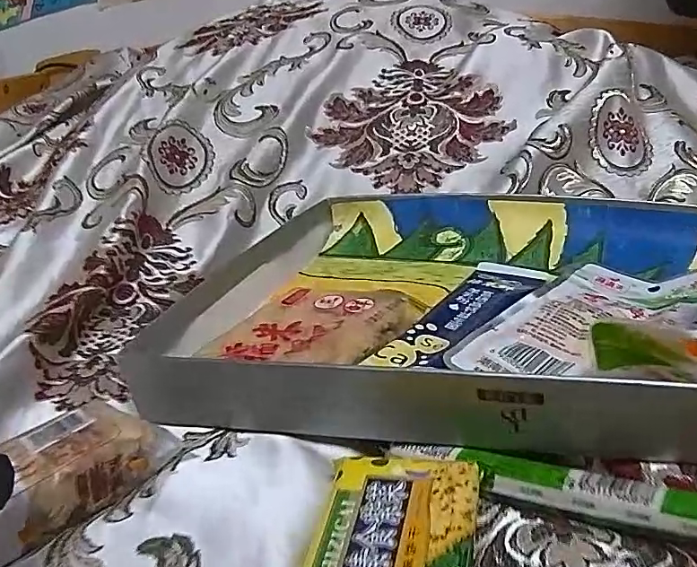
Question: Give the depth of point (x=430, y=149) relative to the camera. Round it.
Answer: About 0.56 metres.

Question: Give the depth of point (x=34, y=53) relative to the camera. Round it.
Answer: About 1.13 metres.

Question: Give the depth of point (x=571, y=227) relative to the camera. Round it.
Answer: About 0.44 metres.

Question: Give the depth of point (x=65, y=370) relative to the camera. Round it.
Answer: About 0.36 metres.

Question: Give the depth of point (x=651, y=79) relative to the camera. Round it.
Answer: About 0.59 metres.

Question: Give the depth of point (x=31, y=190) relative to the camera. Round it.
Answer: About 0.60 metres.

